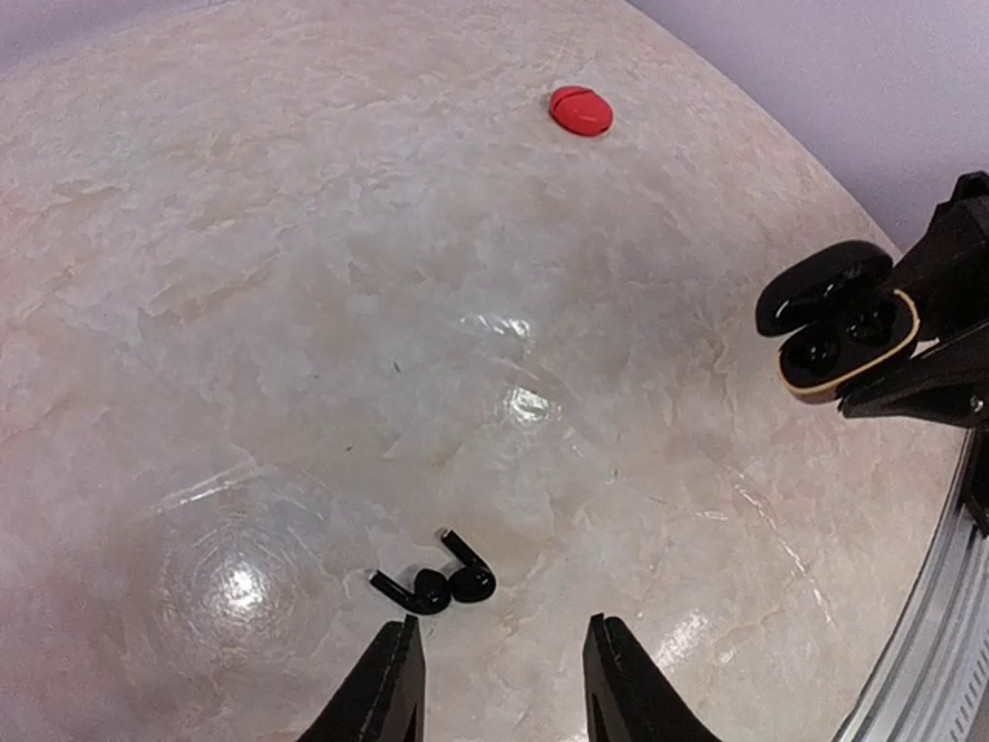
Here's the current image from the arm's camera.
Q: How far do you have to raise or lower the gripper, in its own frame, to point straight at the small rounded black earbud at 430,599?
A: Down: 3.0 inches
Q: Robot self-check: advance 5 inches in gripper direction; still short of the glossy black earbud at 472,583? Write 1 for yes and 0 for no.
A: 0
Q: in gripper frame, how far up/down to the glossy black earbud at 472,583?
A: Down: 3.0 inches
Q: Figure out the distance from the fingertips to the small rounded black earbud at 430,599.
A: About 4.3 inches
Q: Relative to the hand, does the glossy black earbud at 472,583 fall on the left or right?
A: Left
